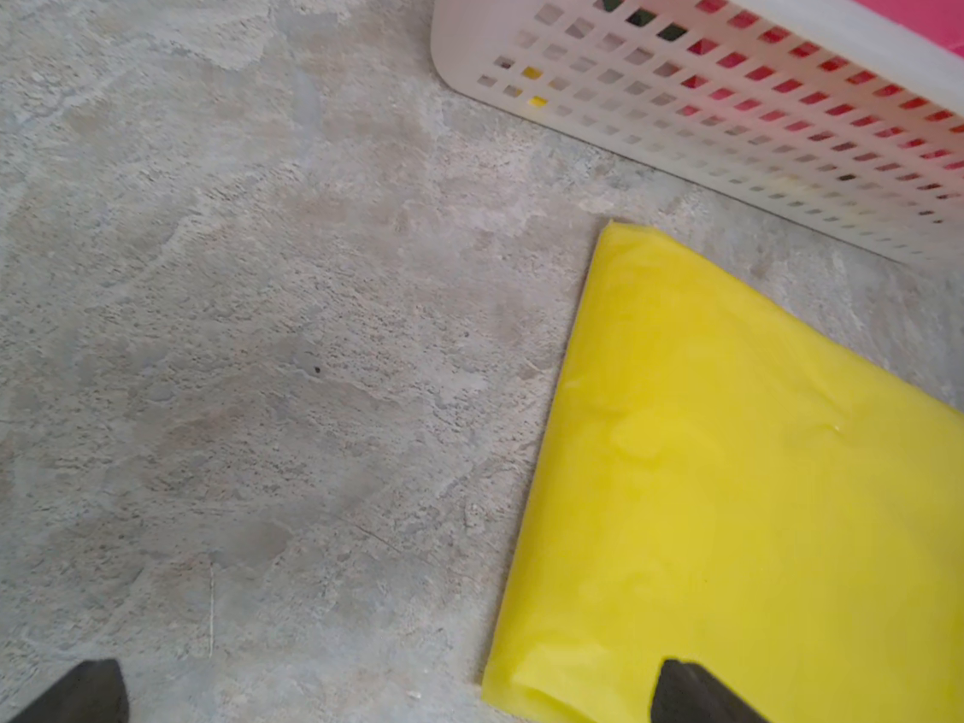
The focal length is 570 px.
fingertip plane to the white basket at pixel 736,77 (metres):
0.120
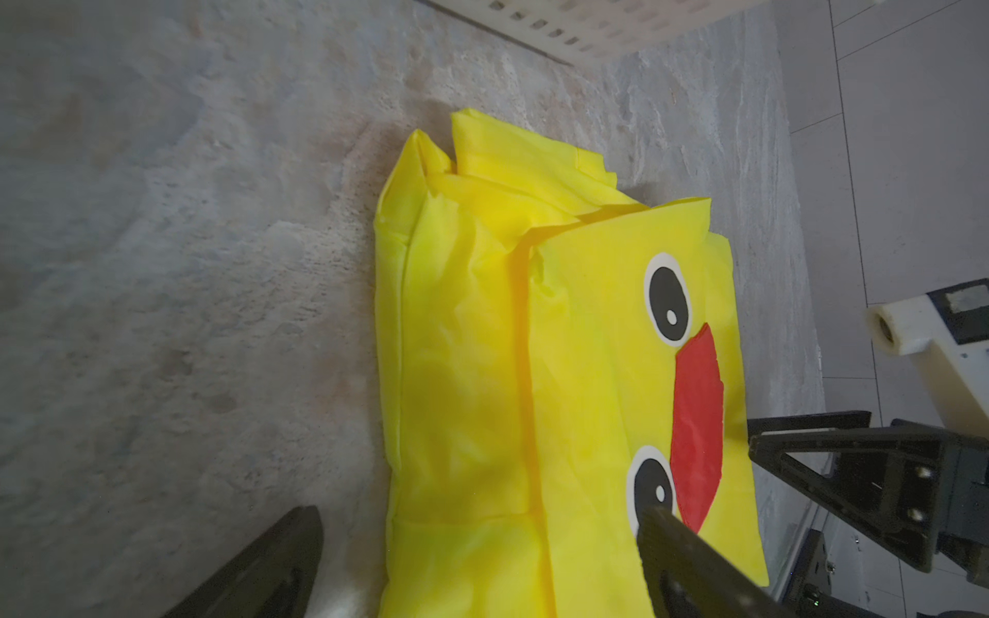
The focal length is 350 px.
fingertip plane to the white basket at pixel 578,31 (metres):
0.118
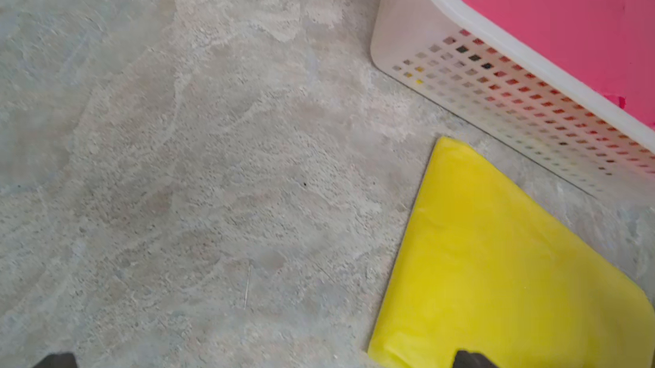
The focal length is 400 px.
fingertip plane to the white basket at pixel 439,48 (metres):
0.193
